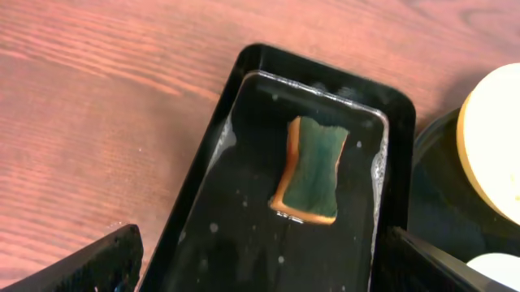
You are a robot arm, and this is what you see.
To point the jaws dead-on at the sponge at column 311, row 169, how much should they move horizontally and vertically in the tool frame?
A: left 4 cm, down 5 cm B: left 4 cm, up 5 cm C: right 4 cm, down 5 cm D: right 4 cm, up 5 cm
C
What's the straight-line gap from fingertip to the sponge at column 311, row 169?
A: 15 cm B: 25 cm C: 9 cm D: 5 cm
A
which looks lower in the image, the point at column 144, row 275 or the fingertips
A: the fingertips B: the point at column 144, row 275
B
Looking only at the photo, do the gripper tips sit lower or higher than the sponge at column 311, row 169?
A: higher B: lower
B
